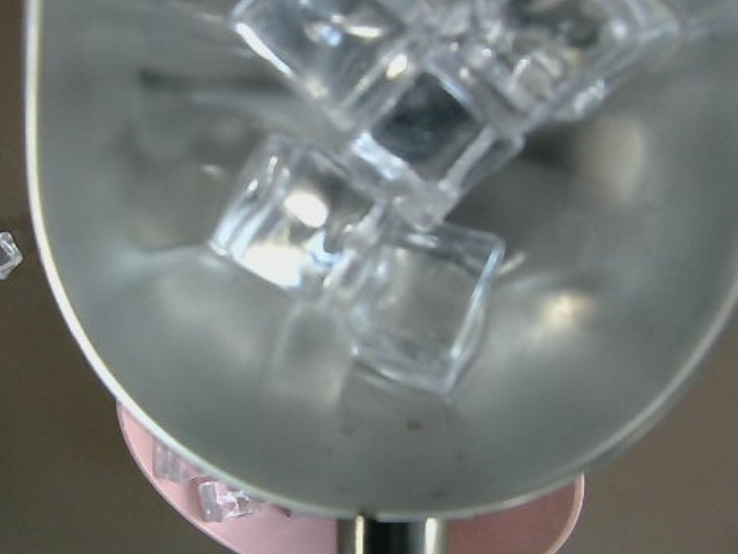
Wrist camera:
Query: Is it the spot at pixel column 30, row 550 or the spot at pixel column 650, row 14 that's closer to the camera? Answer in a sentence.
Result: Looking at the spot at pixel column 30, row 550 and the spot at pixel column 650, row 14, the camera sits closer to the spot at pixel column 650, row 14.
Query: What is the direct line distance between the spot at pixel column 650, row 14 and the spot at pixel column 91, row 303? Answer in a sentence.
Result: Between the spot at pixel column 650, row 14 and the spot at pixel column 91, row 303, the distance is 0.09 m.
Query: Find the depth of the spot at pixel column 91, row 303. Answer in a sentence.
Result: The image puts the spot at pixel column 91, row 303 at a depth of 0.10 m.
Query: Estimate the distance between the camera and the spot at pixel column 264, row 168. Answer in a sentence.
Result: Looking through the camera, the spot at pixel column 264, row 168 is about 0.11 m away.
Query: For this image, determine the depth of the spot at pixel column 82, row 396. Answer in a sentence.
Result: The spot at pixel column 82, row 396 lies at roughly 0.47 m from the camera.
